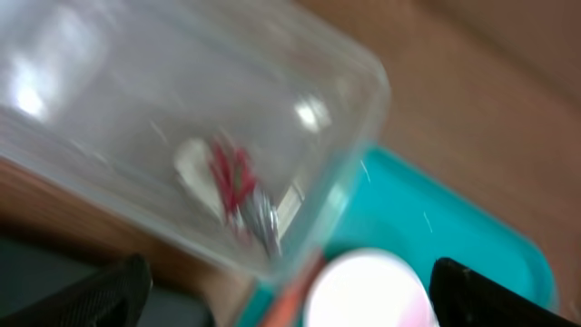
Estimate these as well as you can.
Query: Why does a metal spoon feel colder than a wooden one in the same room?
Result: Metal conducts heat away from your hand faster than wood does.
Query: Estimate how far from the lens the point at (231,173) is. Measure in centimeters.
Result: 29.8 cm.
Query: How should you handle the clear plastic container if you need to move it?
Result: Keep it level and grip gently
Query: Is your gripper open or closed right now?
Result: My gripper is open, with its two dark fingertips well apart.
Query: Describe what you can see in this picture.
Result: A blurry view shows a clear plastic container with a small red, white and grey item inside, next to a teal tray and a round white object on a brown wooden-looking surface.
